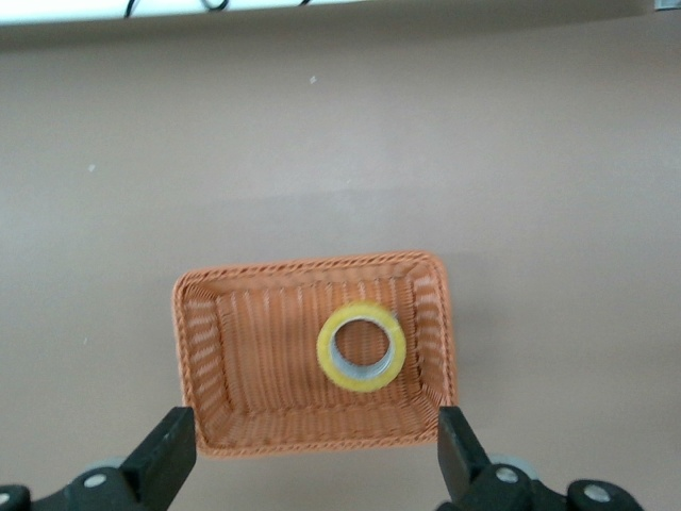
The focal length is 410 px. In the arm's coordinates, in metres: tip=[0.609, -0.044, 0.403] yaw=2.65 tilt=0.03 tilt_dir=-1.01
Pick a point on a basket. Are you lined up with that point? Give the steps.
Basket: pixel (203, 351)
Where the gripper would land: (345, 284)
Error right in the image ≈ -0.189 m
Error up in the image ≈ -0.082 m
Image right, in the arm's axes = (cos(yaw), sin(yaw)) = (cos(2.65), sin(2.65)) = (-0.882, 0.472)
Image up, in the arm's axes = (-sin(yaw), cos(yaw)) = (-0.472, -0.882)
Move = error right × image right + error up × image up = -0.189 × (-0.882, 0.472) + (-0.082) × (-0.472, -0.882) = (0.205, -0.017) m
Goal = tip + move = (0.609, -0.044) + (0.205, -0.017) = (0.814, -0.061) m
Distance to move = √(0.205² + (-0.017)²) = 0.206 m
Lined up (within 0.02 m)? 0.206 ≥ 0.02, so no
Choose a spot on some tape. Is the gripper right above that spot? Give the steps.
Tape: pixel (362, 347)
Where the gripper would land: (345, 284)
Error right in the image ≈ 0.021 m
Error up in the image ≈ -0.088 m
Image right, in the arm's axes = (cos(yaw), sin(yaw)) = (cos(2.65), sin(2.65)) = (-0.882, 0.472)
Image up, in the arm's axes = (-sin(yaw), cos(yaw)) = (-0.472, -0.882)
Move = error right × image right + error up × image up = 0.021 × (-0.882, 0.472) + (-0.088) × (-0.472, -0.882) = (0.023, 0.088) m
Goal = tip + move = (0.609, -0.044) + (0.023, 0.088) = (0.632, 0.044) m
Distance to move = √(0.023² + 0.088²) = 0.091 m
Lined up (within 0.02 m)? 0.091 ≥ 0.02, so no
